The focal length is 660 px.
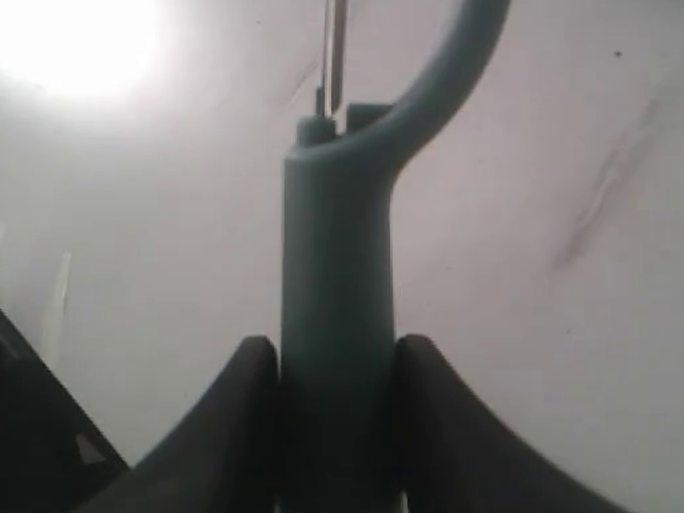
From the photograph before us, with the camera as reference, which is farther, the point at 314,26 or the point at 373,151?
the point at 314,26

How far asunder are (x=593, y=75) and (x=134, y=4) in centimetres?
34.6

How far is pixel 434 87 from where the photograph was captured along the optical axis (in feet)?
0.342

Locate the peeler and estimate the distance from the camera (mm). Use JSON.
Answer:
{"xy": [334, 321], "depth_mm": 102}

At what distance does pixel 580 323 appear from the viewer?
0.862 ft

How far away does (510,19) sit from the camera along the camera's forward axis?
307 millimetres

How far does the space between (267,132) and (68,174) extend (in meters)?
0.187

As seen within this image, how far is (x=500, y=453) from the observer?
85 millimetres

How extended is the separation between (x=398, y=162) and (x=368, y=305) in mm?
23

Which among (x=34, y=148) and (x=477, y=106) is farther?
(x=34, y=148)

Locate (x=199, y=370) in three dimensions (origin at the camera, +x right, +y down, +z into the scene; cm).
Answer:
(-7.8, 6.2, 36.5)

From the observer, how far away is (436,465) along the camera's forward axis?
8.0cm

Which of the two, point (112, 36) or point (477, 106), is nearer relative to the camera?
point (477, 106)

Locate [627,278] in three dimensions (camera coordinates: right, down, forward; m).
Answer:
(0.109, 0.008, 0.257)

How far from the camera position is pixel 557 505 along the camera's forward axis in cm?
7.2

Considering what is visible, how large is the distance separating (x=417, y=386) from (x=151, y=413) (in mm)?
311

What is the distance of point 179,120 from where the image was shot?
42.2 centimetres

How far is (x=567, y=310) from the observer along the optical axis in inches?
10.49
